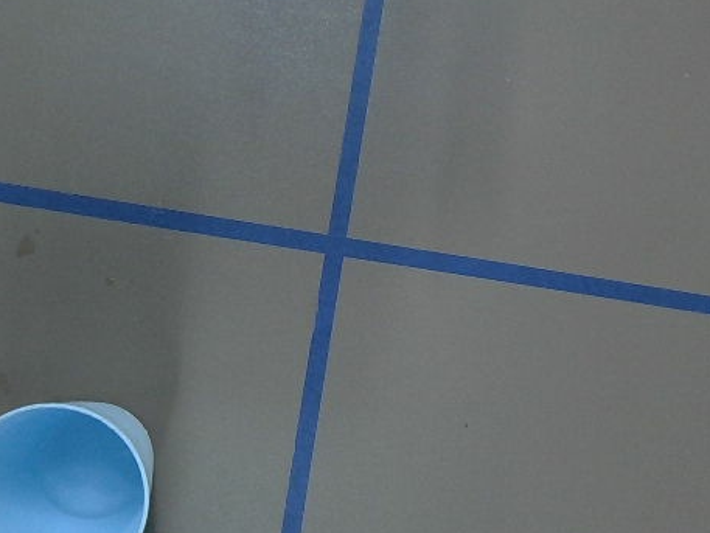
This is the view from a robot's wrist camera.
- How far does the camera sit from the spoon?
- not in the image
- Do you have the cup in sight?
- yes
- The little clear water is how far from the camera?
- not visible
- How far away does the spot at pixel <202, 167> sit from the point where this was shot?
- 372 mm
